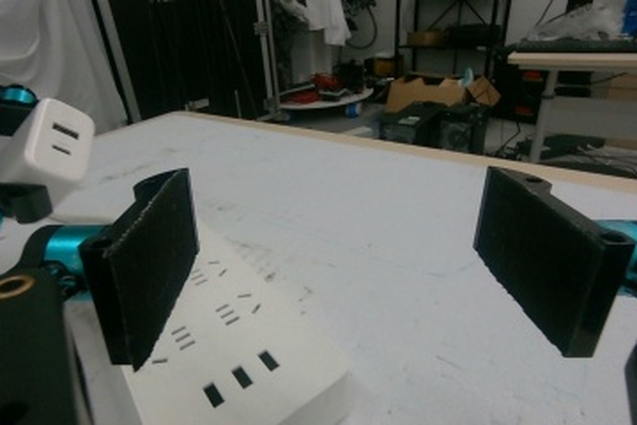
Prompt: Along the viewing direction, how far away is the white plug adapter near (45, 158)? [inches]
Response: 6.9 in.

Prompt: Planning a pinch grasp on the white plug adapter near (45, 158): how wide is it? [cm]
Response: 3.8 cm.

